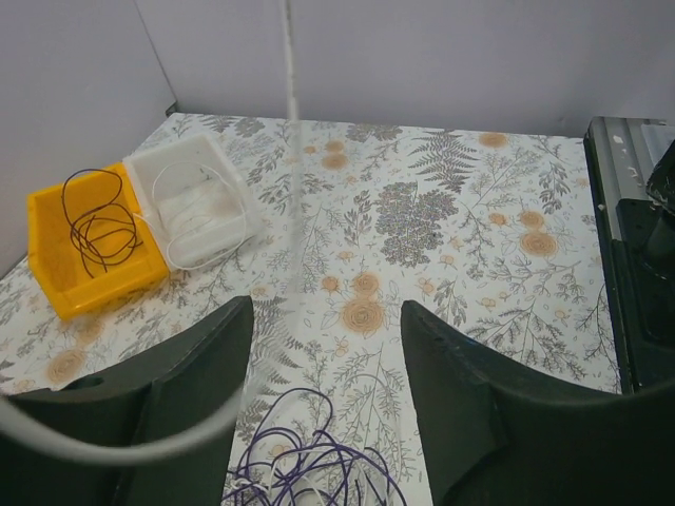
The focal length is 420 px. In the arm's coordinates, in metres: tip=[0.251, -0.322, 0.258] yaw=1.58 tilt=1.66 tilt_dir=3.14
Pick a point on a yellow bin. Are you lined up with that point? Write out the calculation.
Yellow bin: pixel (52, 289)
Where the gripper would land if lowered straight down: (361, 495)
Error right in the picture ≈ -0.311 m
Error up in the picture ≈ 0.183 m
Picture right, in the arm's axes = (cos(yaw), sin(yaw)) = (cos(1.58), sin(1.58)) = (-0.009, 1.000)
Picture up, in the arm's axes = (-sin(yaw), cos(yaw)) = (-1.000, -0.009)
Move = error right × picture right + error up × picture up = -0.311 × (-0.009, 1.000) + 0.183 × (-1.000, -0.009) = (-0.180, -0.313) m
Target = tip + move = (0.251, -0.322) + (-0.180, -0.313) = (0.071, -0.635) m
Length of the move = √((-0.180)² + (-0.313)²) = 0.361 m
Lined up (within 0.02 m)? 0.361 ≥ 0.02, so no
